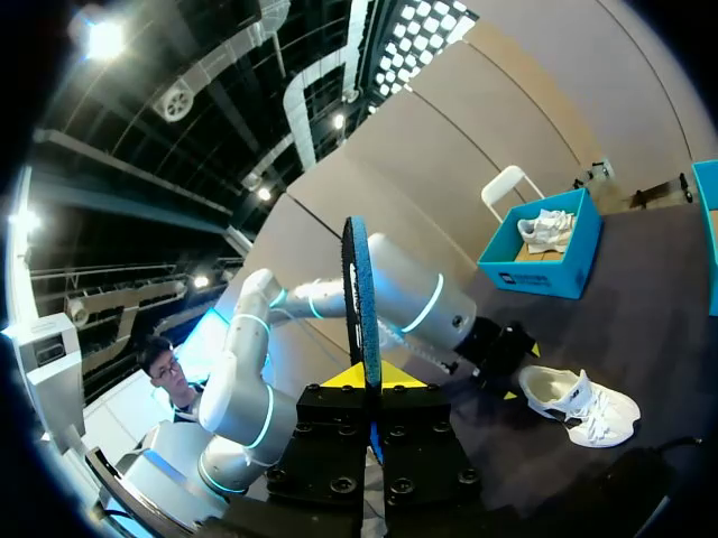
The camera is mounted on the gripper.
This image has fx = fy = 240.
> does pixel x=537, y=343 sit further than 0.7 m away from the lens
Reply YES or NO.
NO
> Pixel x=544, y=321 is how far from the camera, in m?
That's 0.518 m.
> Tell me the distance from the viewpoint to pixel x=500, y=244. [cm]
The depth is 79.4 cm.
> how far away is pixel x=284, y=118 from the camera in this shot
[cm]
Pixel x=284, y=118 sits about 391.9 cm away.
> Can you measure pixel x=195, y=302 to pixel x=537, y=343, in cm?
Just about 702.6 cm.
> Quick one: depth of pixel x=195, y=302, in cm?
Pixel x=195, y=302 sits about 506.6 cm away.
